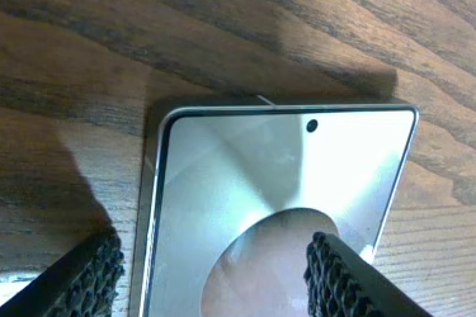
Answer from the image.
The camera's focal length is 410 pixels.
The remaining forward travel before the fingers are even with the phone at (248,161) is 1cm.
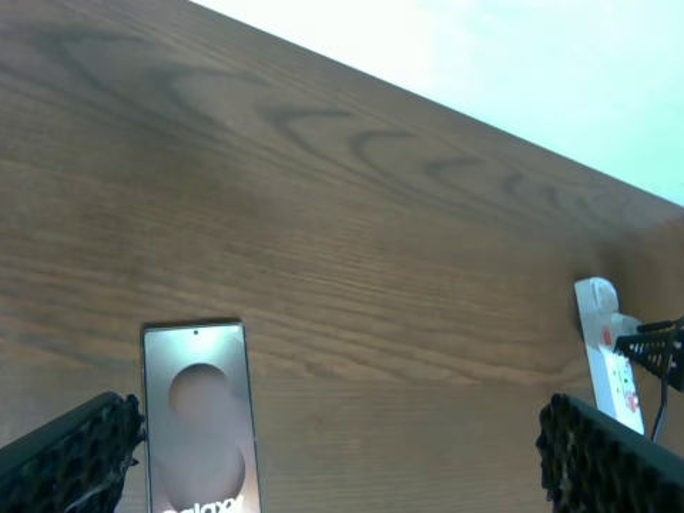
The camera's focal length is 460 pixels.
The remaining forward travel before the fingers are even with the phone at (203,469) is 16cm.
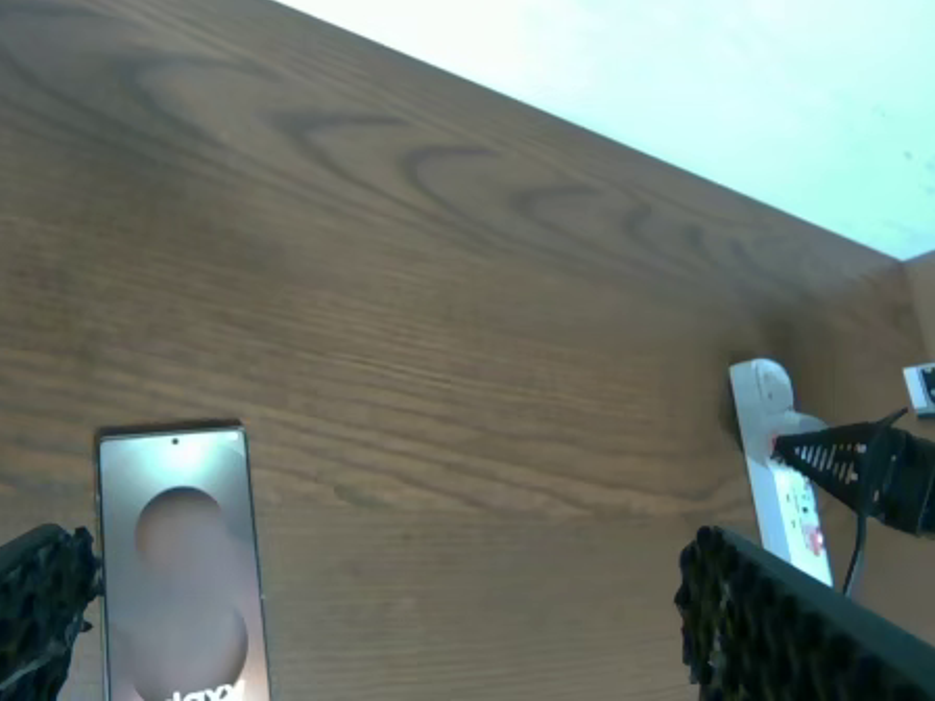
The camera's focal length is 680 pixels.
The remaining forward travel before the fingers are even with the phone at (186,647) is 15cm.
